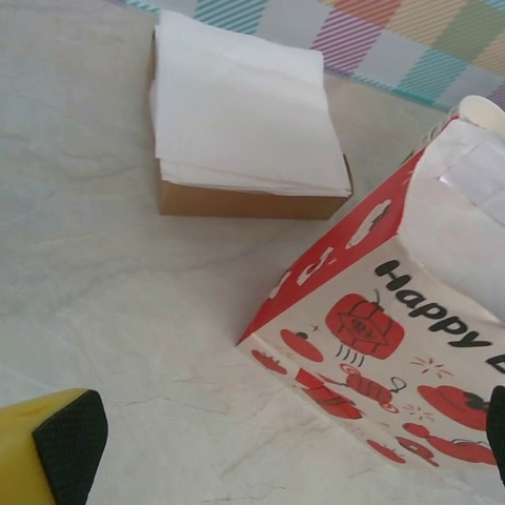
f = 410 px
Q: With respect to the gripper, is the bag located at (390, 351) located on the left or on the right?
A: right
Q: Tell me whether the napkin box located at (178, 200) is left or right of the end effector.
A: left
Q: Would the napkin box located at (178, 200) remain out ahead of the end effector after it moves 0.2 meters forward? True or false?
A: true
Q: How far in front of the tool tip does the bag located at (390, 351) sit along the gripper's axis, ignoring sideways offset? No need to be exact.
A: 0.13 meters
